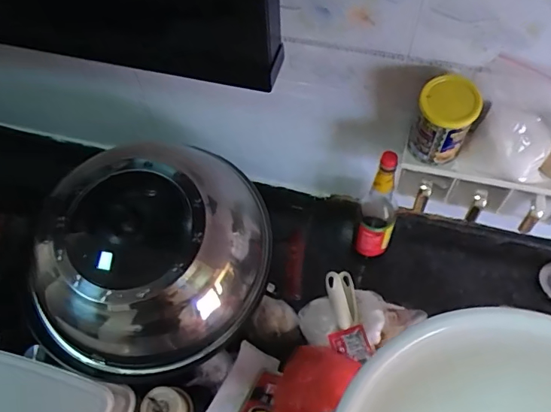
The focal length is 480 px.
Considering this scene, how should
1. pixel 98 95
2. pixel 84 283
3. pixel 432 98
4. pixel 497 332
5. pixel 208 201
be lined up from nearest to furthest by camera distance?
pixel 497 332 → pixel 432 98 → pixel 84 283 → pixel 208 201 → pixel 98 95

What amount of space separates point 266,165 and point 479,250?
1.456ft

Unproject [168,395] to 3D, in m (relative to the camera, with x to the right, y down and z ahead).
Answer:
(-0.169, 0.300, 0.762)

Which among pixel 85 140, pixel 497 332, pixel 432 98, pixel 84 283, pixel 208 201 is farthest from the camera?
pixel 85 140

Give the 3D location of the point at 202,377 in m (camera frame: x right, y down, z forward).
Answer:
(-0.119, 0.280, 0.787)

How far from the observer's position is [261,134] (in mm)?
868

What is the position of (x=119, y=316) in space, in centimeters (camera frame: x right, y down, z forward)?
(-22.3, 15.8, 68.6)

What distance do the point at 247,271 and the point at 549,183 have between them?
468 millimetres

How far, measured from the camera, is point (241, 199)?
2.728 ft

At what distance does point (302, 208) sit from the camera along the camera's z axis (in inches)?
39.18

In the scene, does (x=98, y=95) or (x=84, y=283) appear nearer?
(x=84, y=283)

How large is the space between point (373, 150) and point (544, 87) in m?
0.282

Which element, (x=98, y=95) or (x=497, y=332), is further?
(x=98, y=95)

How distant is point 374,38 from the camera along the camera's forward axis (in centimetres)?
63.2

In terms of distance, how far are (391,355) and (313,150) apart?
573mm

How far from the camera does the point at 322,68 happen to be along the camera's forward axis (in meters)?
0.700

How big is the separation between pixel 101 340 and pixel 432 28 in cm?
62.6

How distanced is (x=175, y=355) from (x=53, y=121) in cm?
60.2

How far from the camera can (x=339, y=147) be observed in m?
0.853

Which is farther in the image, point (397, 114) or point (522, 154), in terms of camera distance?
point (397, 114)

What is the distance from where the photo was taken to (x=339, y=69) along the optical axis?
2.253 ft

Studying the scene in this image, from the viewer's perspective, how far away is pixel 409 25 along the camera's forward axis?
1.960 ft

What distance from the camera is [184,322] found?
0.720m
